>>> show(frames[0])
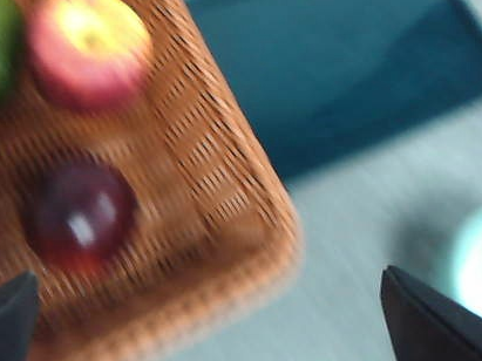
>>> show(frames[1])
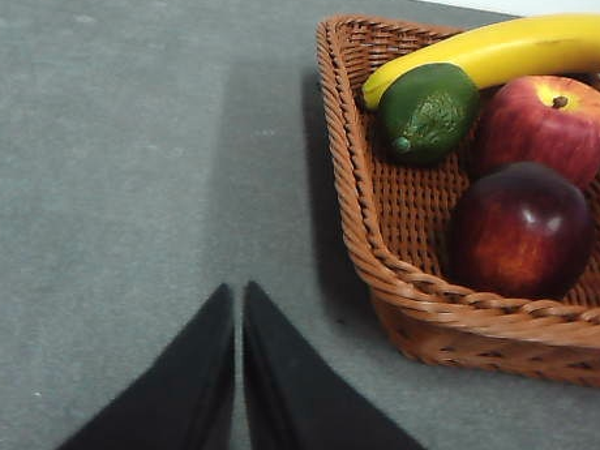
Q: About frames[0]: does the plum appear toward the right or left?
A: left
